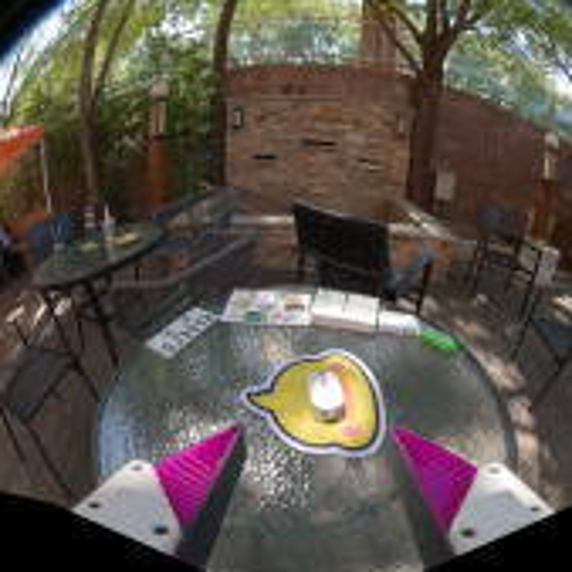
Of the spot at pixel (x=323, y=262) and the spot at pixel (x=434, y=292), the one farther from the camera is the spot at pixel (x=434, y=292).
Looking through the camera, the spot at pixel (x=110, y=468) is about 33 cm away.
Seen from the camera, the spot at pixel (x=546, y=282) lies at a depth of 264 cm.
